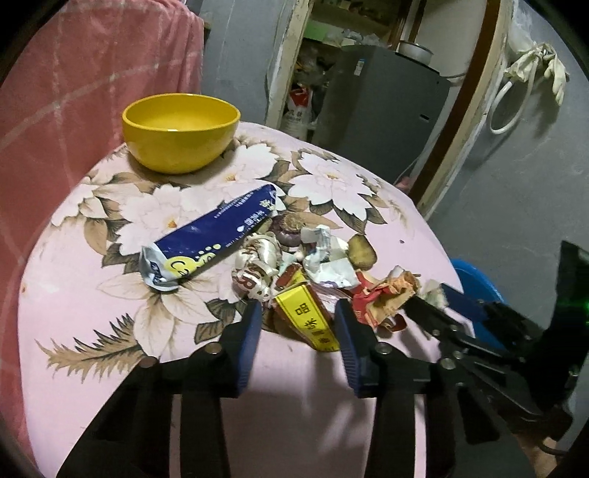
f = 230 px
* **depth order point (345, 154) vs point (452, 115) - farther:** Point (345, 154)
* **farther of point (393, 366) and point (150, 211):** Point (150, 211)
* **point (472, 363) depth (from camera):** 3.3 in
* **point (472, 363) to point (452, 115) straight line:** 38.4 in
